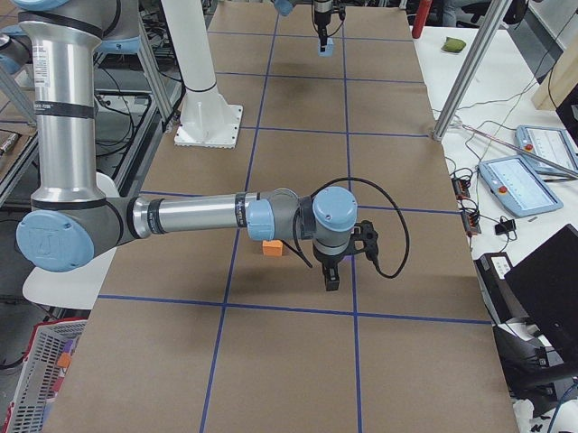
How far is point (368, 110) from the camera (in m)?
1.558
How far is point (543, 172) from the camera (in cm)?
145.1
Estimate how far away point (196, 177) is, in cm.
131.1
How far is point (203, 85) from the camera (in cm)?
125.4
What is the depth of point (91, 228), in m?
0.594
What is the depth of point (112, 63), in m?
3.267
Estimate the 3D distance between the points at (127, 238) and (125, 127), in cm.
212.8
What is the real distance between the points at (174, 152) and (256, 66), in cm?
70.5
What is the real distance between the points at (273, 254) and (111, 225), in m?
0.555
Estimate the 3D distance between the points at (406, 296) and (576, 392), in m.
0.533
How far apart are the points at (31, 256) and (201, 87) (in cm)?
88.6
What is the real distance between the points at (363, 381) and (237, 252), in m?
0.542
